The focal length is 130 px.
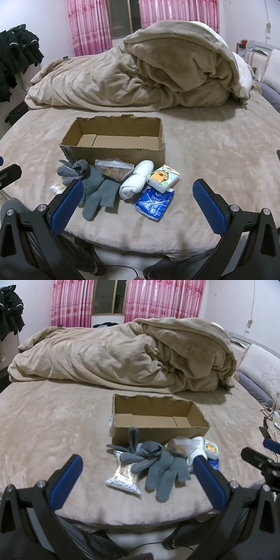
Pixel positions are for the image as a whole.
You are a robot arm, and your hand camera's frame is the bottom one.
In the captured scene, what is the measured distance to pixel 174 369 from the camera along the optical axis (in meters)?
0.54

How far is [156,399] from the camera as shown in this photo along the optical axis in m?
0.38

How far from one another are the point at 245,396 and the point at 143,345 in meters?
0.86

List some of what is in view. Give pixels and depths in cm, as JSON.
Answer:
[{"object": "grey fuzzy glove", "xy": [165, 474], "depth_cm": 26.5}, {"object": "bunched beige duvet", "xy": [127, 353], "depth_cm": 44.3}]

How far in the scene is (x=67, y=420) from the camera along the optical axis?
0.35 m

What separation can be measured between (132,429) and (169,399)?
7.42 inches

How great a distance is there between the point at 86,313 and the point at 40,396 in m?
2.54

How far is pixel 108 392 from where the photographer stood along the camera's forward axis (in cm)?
48.8

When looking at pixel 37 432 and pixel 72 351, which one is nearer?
pixel 37 432

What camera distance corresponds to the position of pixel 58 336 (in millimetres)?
536

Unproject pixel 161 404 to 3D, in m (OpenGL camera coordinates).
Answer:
(0.065, 0.048, -0.394)

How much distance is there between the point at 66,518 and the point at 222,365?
0.72 meters

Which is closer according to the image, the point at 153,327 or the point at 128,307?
the point at 153,327

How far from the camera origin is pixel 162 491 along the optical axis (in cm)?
24.6

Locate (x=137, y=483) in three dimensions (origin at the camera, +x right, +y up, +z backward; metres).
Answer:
(-0.005, -0.126, -0.241)

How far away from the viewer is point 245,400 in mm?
707

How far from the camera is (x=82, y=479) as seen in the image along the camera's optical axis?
0.781ft

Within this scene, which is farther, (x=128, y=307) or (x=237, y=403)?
(x=128, y=307)
